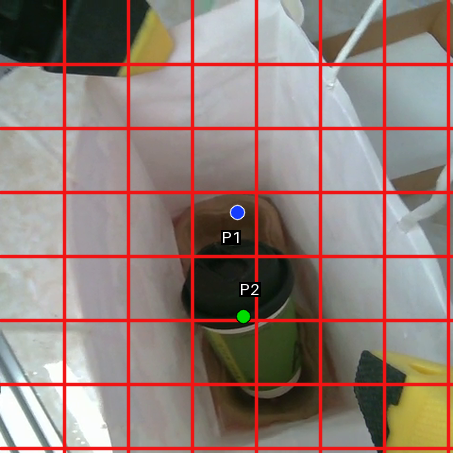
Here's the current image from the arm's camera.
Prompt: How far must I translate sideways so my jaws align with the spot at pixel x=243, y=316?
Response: For the spot at pixel x=243, y=316: 4.7 cm to the right.

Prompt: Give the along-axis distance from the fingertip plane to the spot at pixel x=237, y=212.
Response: That'd be 28.7 cm.

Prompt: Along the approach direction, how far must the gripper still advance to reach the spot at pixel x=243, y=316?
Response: The spot at pixel x=243, y=316: 13.7 cm.

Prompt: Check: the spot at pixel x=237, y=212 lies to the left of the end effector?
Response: No.

